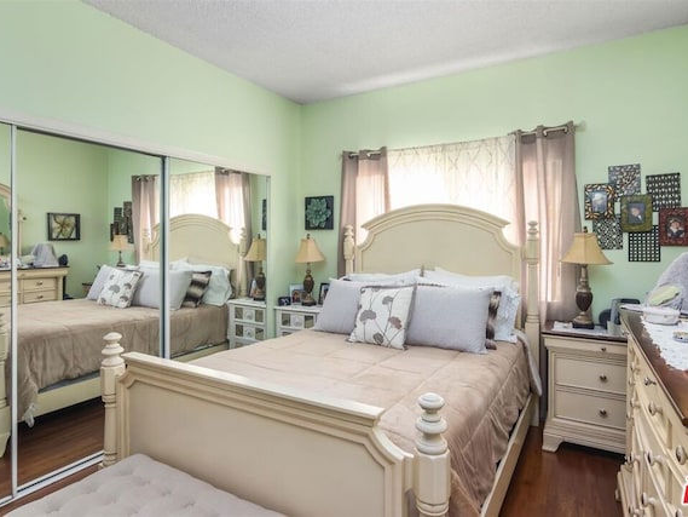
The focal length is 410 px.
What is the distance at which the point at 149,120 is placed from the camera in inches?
108

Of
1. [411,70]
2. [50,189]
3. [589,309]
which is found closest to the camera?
[50,189]

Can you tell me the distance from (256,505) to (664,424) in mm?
1266

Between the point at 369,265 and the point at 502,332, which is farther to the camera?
the point at 369,265

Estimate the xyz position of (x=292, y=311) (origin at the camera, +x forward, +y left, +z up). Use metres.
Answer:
(3.68, 0.46, -0.48)

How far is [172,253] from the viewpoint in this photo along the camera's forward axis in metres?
2.96

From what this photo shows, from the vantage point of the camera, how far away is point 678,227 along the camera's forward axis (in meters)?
2.56

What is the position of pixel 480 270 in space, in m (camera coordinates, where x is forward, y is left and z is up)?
(3.08, -1.04, -0.09)

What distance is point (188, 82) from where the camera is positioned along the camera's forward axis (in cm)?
302

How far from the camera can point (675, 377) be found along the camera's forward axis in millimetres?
1134

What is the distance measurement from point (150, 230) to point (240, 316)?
1035 millimetres

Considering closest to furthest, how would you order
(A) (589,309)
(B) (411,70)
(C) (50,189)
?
(C) (50,189), (A) (589,309), (B) (411,70)

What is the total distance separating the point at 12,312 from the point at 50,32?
150cm

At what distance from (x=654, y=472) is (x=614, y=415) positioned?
138cm

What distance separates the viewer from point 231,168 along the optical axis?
3.38m

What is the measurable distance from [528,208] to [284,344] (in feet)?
6.59

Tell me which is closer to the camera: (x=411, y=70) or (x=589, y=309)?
(x=589, y=309)

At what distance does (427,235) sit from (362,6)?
5.47 feet

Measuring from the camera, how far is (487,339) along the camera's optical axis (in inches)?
98.1

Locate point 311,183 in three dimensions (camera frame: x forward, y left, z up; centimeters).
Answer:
(406, 32, 74)

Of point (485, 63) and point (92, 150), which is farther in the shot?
point (485, 63)

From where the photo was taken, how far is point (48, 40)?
7.32 ft

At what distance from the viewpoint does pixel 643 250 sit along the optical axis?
2.67m
